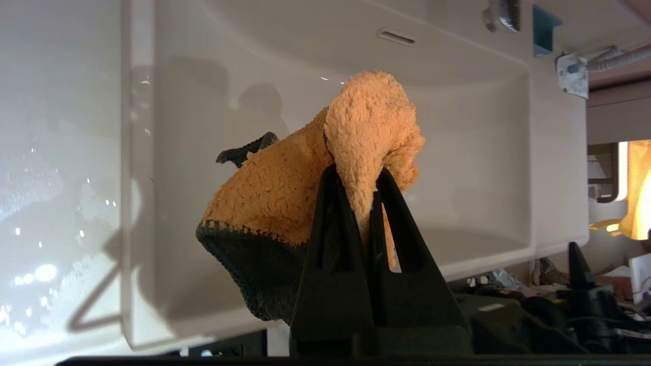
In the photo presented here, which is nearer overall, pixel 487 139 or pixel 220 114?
pixel 220 114

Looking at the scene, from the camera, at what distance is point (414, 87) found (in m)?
0.547

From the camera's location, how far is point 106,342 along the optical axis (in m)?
0.272

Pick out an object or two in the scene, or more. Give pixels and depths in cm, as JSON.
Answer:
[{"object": "wet table", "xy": [50, 204], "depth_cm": 26.2}, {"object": "towel", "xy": [305, 193], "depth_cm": 12.8}]

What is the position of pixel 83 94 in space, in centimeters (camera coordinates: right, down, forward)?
(-20.6, -7.9, 27.8)

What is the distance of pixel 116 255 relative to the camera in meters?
0.280

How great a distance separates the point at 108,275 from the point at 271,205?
0.762 feet

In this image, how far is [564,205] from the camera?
71.8cm

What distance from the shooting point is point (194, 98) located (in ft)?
1.095

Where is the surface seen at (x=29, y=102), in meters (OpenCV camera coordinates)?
(-0.236, -0.068, 0.260)

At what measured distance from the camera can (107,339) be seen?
27.3cm

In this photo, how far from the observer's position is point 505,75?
0.581 meters

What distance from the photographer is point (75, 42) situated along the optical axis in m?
0.277

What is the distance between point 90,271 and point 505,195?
606 mm

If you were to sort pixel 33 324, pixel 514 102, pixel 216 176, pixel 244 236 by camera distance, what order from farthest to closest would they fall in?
pixel 514 102 > pixel 216 176 > pixel 33 324 > pixel 244 236

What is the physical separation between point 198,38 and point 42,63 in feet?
0.450

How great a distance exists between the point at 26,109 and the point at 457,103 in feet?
1.898

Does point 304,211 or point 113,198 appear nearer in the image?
point 304,211
